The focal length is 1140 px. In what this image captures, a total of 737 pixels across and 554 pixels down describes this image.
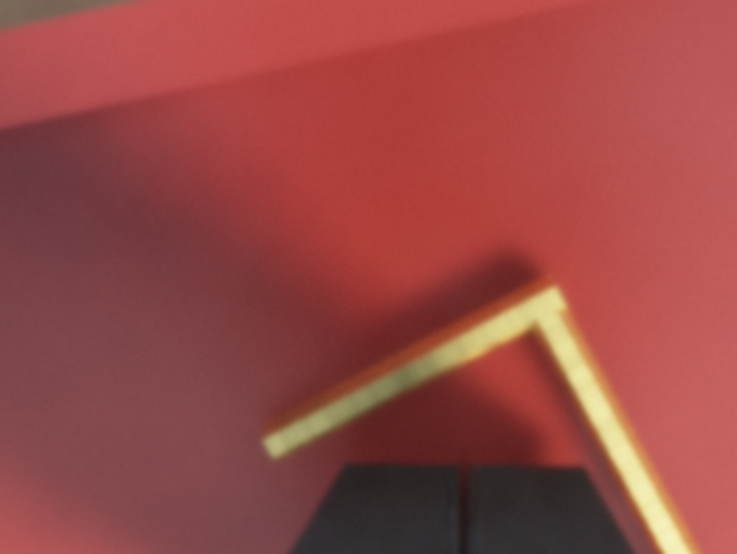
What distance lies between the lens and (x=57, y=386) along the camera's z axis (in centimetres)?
9.8

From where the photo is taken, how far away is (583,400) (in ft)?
0.305

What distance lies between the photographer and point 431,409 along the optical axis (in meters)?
0.097

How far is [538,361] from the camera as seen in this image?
95mm

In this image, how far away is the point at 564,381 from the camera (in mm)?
94

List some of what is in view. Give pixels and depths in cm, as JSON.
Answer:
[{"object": "hex key", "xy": [603, 428], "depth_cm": 9.3}]
